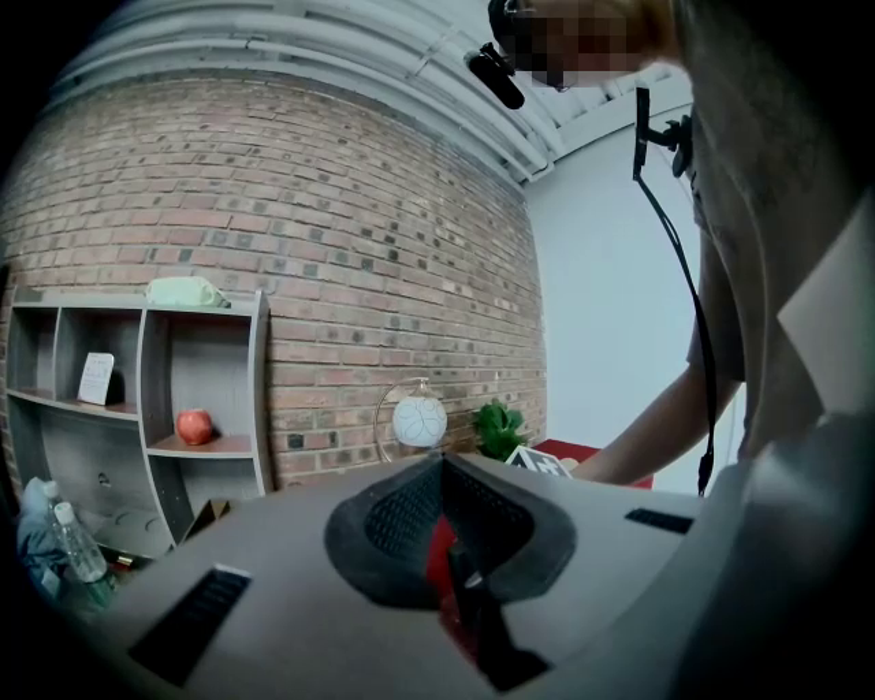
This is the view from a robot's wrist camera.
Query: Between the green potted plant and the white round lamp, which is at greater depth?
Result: green potted plant
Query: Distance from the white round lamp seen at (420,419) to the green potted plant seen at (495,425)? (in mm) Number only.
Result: 394
